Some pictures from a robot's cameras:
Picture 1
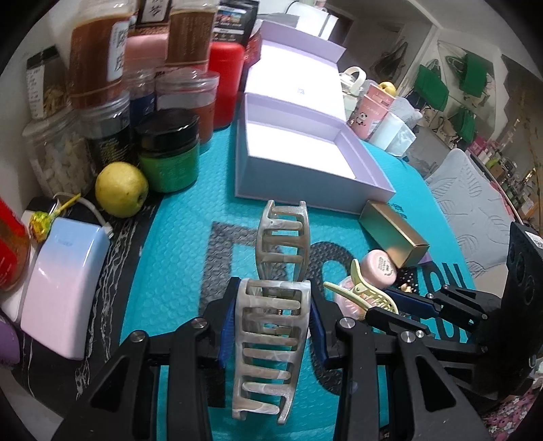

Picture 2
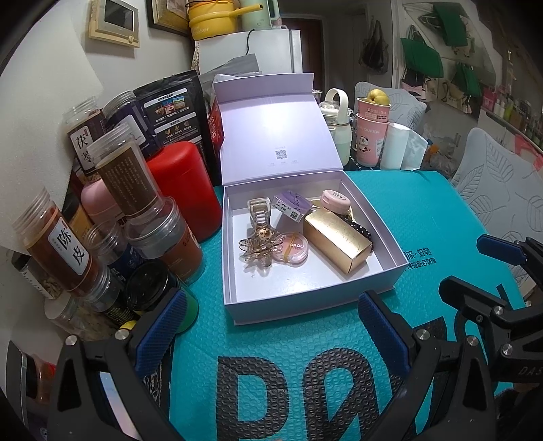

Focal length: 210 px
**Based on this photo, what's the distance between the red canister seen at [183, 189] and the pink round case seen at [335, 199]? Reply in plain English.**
It's about 22.5 centimetres.

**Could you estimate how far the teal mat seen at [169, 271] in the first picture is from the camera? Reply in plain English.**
Estimated at 16.5 centimetres.

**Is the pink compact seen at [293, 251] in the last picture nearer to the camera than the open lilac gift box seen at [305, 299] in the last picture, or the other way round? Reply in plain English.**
That would be the open lilac gift box.

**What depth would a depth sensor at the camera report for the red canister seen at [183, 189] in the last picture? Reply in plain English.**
It's roughly 27.2 centimetres from the lens.

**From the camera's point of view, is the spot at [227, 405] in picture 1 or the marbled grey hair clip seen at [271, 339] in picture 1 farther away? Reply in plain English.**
The spot at [227, 405] in picture 1, I'd say.

